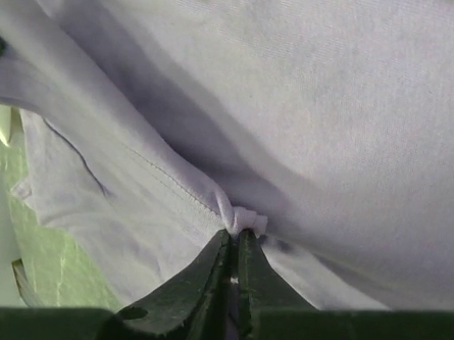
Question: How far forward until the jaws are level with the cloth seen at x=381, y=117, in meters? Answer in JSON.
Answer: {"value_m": 0.008}

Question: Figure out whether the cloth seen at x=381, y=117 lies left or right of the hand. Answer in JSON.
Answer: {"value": "right"}

